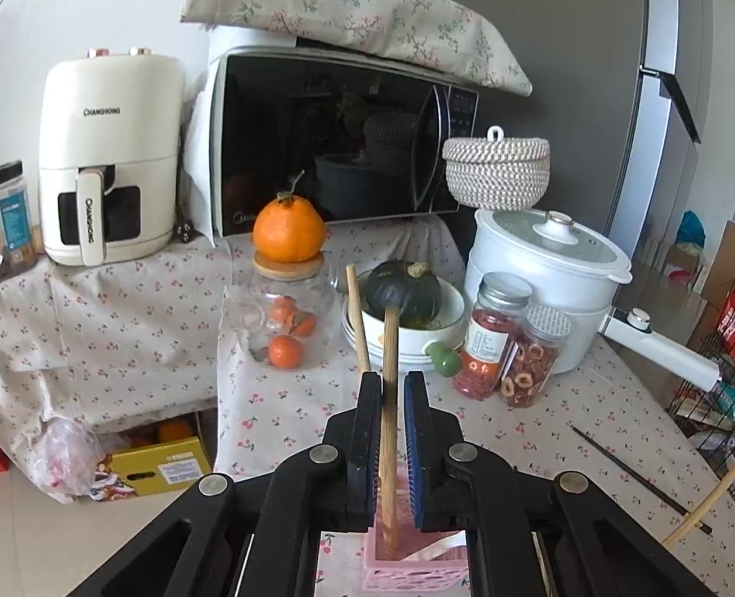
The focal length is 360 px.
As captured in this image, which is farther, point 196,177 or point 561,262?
point 196,177

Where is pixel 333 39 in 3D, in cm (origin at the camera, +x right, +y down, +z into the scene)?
(-4.9, -32.6, 36.6)

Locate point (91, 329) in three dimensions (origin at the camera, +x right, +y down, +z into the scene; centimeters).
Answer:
(-39.9, 4.7, 40.2)

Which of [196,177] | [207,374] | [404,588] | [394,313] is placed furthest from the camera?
[207,374]

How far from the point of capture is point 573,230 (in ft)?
1.589

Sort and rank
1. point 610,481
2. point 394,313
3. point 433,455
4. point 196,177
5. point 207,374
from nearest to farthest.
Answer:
point 433,455 < point 394,313 < point 610,481 < point 196,177 < point 207,374

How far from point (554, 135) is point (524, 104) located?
10.5cm

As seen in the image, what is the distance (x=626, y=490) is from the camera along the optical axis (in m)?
0.283

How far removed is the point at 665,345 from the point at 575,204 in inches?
14.87

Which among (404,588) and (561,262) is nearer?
(404,588)

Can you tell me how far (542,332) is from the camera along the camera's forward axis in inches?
13.70

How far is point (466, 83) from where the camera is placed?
1.757 ft

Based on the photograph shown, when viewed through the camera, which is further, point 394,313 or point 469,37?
point 469,37

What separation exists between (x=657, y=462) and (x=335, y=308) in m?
0.487

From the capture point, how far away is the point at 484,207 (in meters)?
0.493

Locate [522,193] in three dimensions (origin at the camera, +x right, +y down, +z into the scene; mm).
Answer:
(218, -150, 462)

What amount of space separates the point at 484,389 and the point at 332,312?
0.743 ft

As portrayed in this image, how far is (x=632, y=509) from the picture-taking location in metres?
0.259

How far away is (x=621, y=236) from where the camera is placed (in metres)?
0.563

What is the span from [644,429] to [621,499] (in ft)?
0.463

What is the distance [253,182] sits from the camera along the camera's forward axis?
438 mm

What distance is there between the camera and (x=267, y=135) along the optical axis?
41.6 centimetres

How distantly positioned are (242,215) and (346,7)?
31.4 centimetres
